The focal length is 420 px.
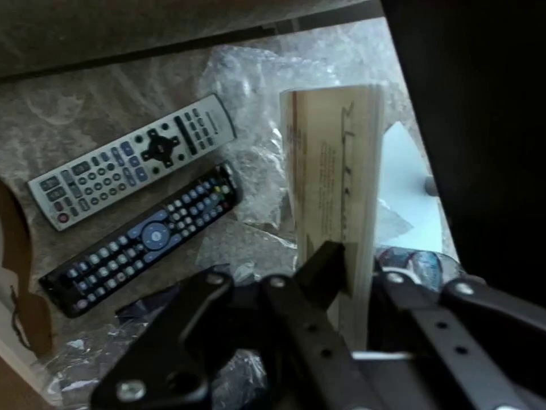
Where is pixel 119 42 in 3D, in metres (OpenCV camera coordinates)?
(-0.126, -0.133, 0.341)

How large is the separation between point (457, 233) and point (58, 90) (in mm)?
450

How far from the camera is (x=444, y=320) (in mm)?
99

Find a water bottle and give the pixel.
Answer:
[418,264]

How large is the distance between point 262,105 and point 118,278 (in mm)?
223

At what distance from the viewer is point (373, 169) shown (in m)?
0.120

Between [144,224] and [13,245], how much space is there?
19.5 centimetres

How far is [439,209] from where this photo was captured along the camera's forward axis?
62.7cm

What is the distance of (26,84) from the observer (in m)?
0.355

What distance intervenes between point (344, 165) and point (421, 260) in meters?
0.327

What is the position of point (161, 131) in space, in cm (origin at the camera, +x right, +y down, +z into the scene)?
(-10.6, -6.9, 39.4)

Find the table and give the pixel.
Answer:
(132, 87)

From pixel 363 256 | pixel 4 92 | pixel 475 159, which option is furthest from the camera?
pixel 475 159

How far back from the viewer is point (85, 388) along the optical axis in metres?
0.347

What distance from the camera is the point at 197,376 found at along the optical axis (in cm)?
8.8

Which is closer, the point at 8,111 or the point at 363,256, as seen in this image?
the point at 363,256

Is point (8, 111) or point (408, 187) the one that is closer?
point (8, 111)

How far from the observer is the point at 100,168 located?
37.0 centimetres

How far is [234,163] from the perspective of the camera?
441mm

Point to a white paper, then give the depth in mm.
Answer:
(404, 182), 594 mm

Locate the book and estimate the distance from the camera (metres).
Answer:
(321, 170), 0.155 metres
